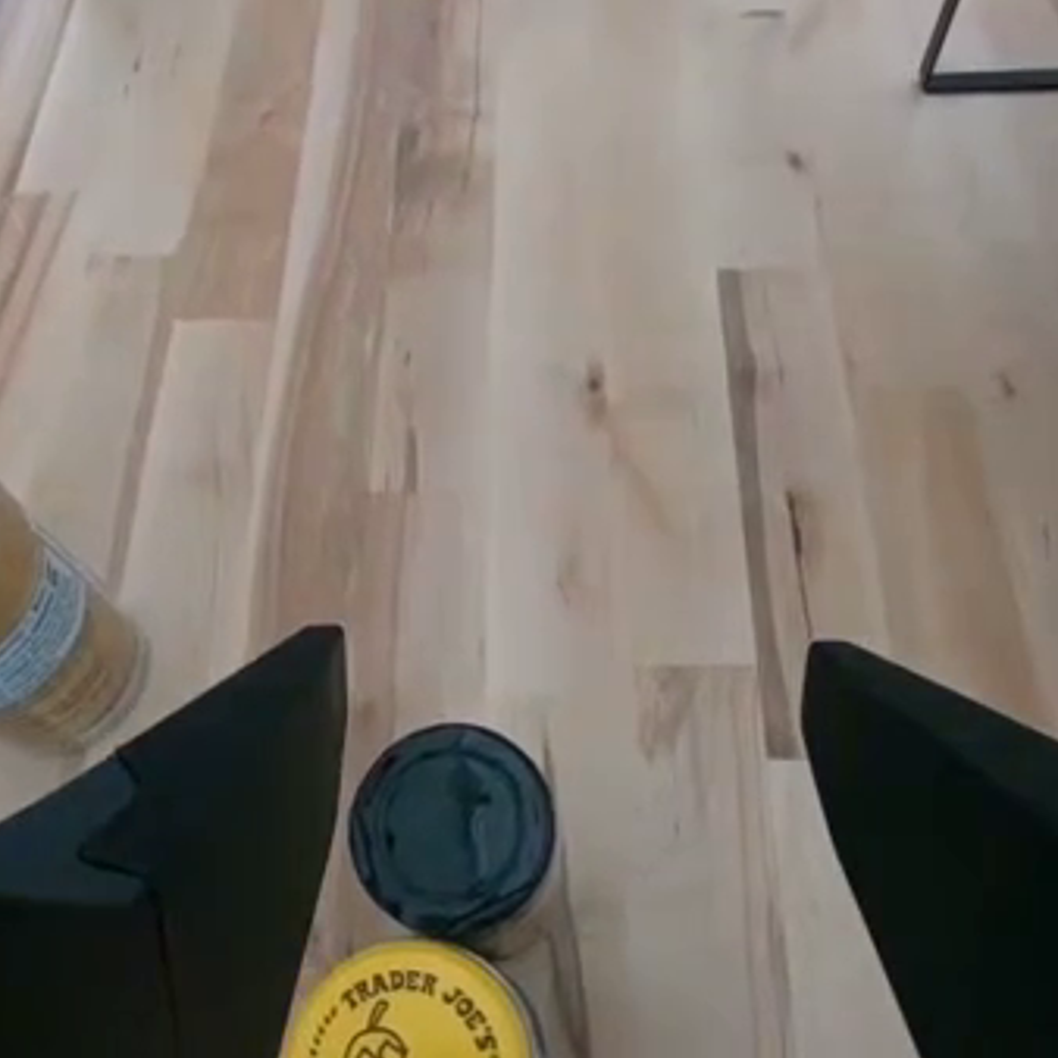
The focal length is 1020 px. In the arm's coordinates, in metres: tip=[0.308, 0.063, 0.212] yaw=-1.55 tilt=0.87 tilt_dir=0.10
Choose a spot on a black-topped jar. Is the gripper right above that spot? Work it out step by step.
Black-topped jar: at (452, 812)
Spot straight below the gripper: (595, 927)
Error right in the picture ~ -0.030 m
Error up in the picture ~ 0.011 m
Picture right, in the arm's axes = (cos(yaw), sin(yaw)) = (cos(-1.55), sin(-1.55)) = (0.021, -1.000)
Picture up, in the arm's axes = (-sin(yaw), cos(yaw)) = (1.000, 0.021)
Move = error right * picture right + error up * picture up = -0.030 * (0.021, -1.000) + 0.011 * (1.000, 0.021) = (0.010, 0.030) m
Target = tip + move = (0.308, 0.063) + (0.010, 0.030) = (0.318, 0.093) m
Distance to move = sqrt(0.010**2 + 0.030**2) = 0.032 m
Lined up (within 0.02 m)? 0.032 >= 0.02, so no
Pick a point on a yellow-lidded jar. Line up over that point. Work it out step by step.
Yellow-lidded jar: at (414, 1003)
Spot straight below the gripper: (595, 927)
Error right in the picture ~ -0.037 m
Error up in the picture ~ -0.026 m
Picture right, in the arm's axes = (cos(yaw), sin(yaw)) = (cos(-1.55), sin(-1.55)) = (0.021, -1.000)
Picture up, in the arm's axes = (-sin(yaw), cos(yaw)) = (1.000, 0.021)
Move = error right * picture right + error up * picture up = -0.037 * (0.021, -1.000) + (-0.026) * (1.000, 0.021) = (-0.027, 0.036) m
Target = tip + move = (0.308, 0.063) + (-0.027, 0.036) = (0.281, 0.099) m
Distance to move = sqrt((-0.027)**2 + 0.036**2) = 0.045 m
Lined up already (within 0.02 m)? 0.045 >= 0.02, so no
